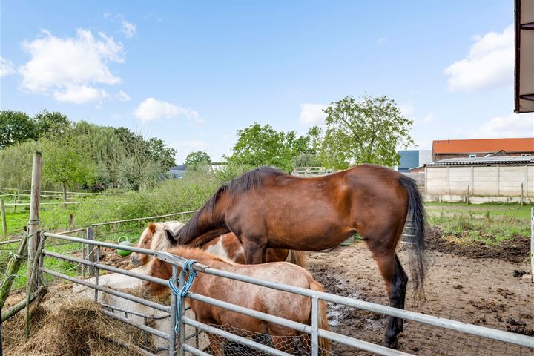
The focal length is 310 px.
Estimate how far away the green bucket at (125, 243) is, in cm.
501.4
